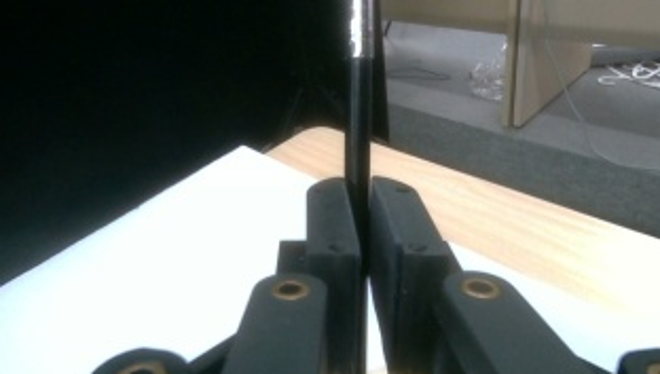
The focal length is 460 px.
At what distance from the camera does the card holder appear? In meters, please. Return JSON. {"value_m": null}
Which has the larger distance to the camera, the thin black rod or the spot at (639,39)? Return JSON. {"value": "spot at (639,39)"}
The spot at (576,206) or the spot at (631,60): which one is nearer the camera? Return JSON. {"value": "spot at (576,206)"}
